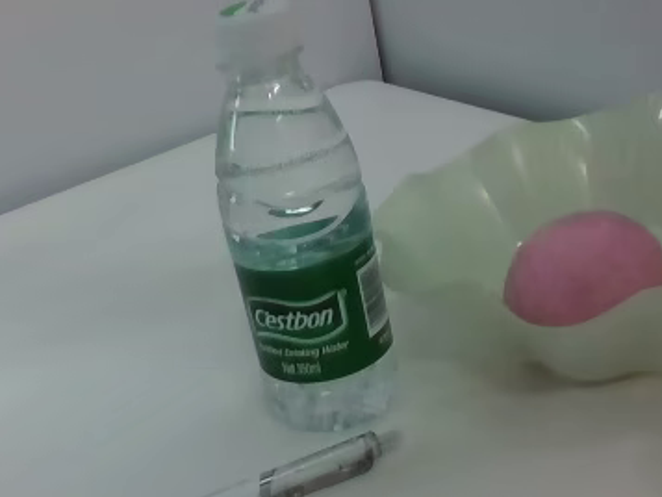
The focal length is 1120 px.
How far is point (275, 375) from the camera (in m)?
0.482
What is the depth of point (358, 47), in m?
0.943
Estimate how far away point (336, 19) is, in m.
0.927
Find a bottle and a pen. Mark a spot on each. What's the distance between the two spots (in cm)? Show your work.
Bottle: at (295, 212), depth ≈ 43.9 cm
Pen: at (353, 457), depth ≈ 45.9 cm
Gap across the image ≈ 10.1 cm
Depth gap = 45.9 − 43.9 = 2.0 cm
Straight-line distance = √(gap across the image² + depth gap²) = √(10.1² + 2.0²) = 10.3 cm
